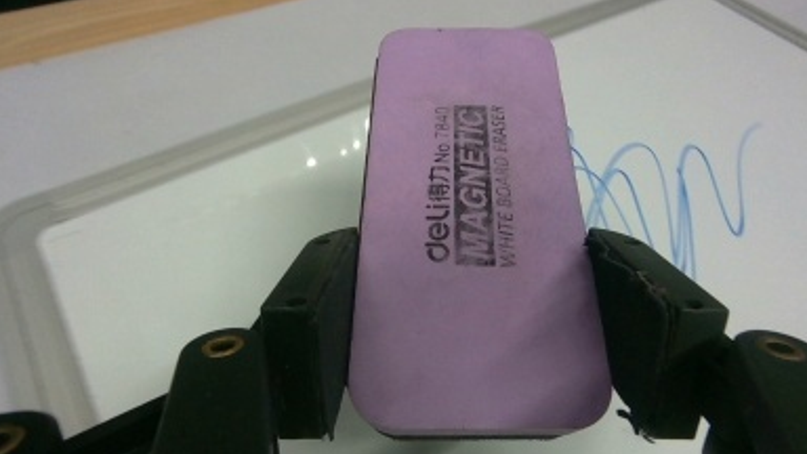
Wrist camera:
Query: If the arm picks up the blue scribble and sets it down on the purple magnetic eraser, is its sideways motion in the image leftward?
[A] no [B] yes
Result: [B] yes
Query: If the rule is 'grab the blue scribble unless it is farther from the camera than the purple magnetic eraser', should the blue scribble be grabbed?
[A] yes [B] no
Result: [B] no
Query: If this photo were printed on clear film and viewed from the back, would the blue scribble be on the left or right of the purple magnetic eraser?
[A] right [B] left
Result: [B] left
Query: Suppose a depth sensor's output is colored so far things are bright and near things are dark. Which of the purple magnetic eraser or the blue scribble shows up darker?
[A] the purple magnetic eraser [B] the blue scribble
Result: [A] the purple magnetic eraser
